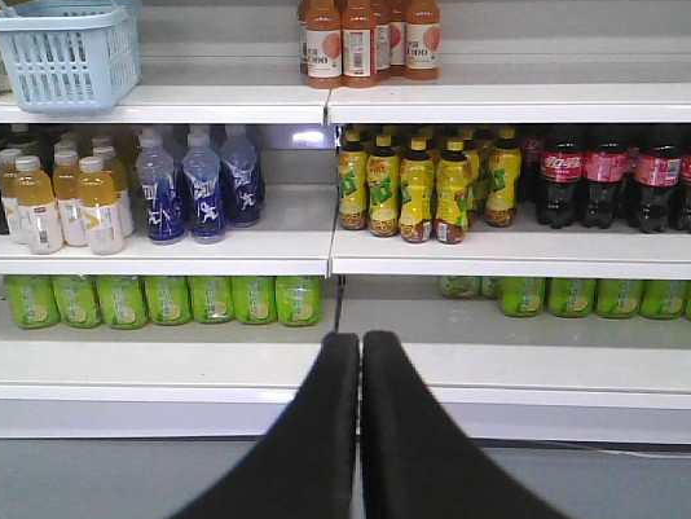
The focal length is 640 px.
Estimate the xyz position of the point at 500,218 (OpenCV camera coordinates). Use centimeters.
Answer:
(31.3, -8.4, 129.2)

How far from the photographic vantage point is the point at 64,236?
1.26m

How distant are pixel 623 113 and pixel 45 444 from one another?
1288mm

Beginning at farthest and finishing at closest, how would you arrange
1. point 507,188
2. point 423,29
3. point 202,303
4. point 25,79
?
point 202,303, point 507,188, point 423,29, point 25,79

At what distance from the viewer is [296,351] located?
138.1 centimetres

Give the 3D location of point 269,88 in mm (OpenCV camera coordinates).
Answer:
(-140, -315, 1168)

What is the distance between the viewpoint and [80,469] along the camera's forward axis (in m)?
1.31

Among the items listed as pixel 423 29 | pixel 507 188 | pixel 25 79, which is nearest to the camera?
pixel 25 79

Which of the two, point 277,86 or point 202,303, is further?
point 202,303

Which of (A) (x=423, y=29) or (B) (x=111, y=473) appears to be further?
(B) (x=111, y=473)

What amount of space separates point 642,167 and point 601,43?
291 mm

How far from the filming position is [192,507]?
2.61 inches

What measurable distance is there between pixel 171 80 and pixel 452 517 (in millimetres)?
1275

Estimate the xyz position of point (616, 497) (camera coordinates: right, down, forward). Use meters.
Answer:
(0.506, 0.443, 1.224)

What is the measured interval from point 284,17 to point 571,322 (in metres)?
0.91

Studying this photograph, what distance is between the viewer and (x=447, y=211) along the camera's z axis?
3.979ft

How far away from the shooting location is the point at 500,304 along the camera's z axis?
1.49 m

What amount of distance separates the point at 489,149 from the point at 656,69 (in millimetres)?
369

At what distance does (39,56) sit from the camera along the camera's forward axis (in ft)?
3.22

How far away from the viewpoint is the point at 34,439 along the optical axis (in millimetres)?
1391

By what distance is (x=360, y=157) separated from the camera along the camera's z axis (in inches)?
48.41

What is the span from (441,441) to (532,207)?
135.3 centimetres

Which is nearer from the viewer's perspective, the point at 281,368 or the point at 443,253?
the point at 443,253
